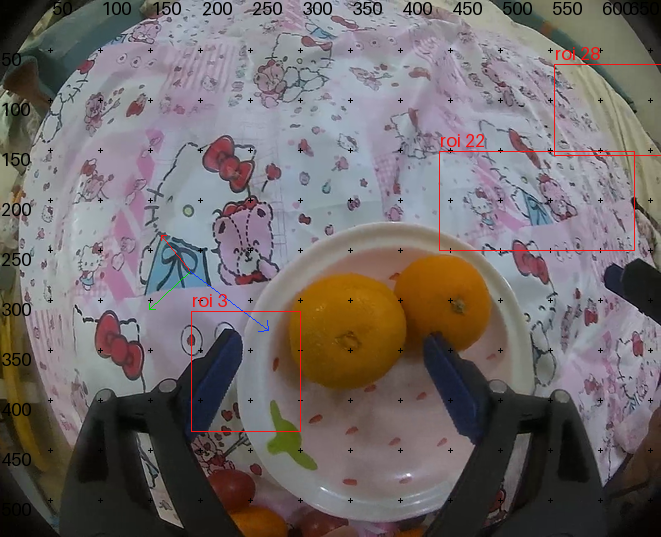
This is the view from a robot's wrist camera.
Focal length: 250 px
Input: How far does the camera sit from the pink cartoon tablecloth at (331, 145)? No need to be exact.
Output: 18 centimeters.
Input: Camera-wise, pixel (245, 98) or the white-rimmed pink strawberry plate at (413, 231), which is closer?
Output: The white-rimmed pink strawberry plate at (413, 231).
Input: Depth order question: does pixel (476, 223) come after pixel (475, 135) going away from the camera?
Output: Nope.
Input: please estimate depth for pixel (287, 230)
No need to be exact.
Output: 17 centimeters.
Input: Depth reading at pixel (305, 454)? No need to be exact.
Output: 12 centimeters.
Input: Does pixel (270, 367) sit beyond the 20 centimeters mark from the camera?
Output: Nope.
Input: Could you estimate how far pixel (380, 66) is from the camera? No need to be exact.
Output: 24 centimeters.
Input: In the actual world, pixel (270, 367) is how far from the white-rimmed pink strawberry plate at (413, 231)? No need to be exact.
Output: 12 centimeters.
